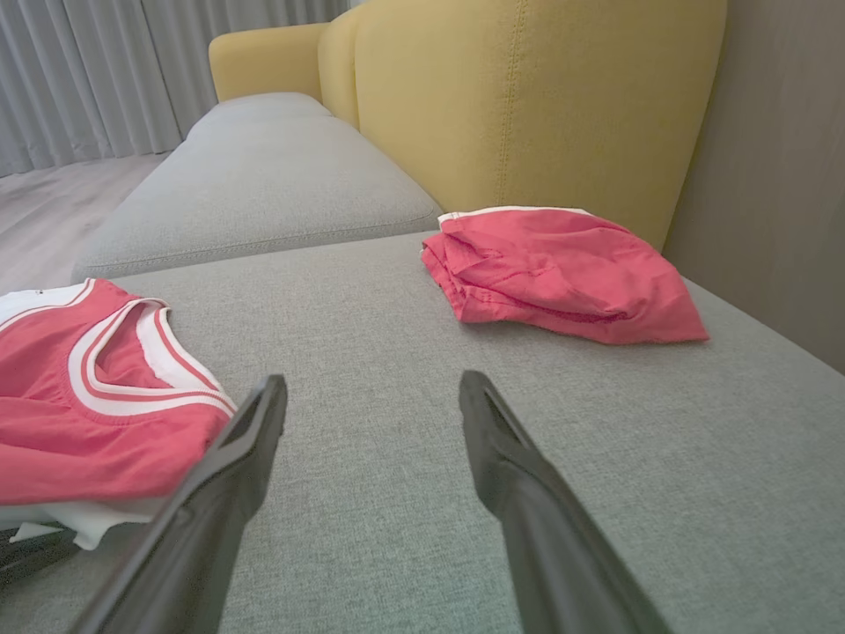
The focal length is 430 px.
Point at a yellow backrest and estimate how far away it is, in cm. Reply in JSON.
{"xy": [528, 99], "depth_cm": 51.0}
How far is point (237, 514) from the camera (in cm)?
7.8
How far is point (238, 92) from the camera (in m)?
2.423
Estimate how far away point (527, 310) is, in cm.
27.1
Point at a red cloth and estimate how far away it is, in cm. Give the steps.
Position in the image: (552, 269)
Edges: (422, 251), (688, 290)
Size in pixels = sqrt((688 - 422)**2 + (290 - 251)**2) = 269 px
Actual size ~ 18.6 cm
Depth = focal length * actual size / size in pixels = 430 * 18.6 / 269 = 29.7 cm
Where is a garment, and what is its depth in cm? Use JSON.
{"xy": [43, 401], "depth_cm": 22.4}
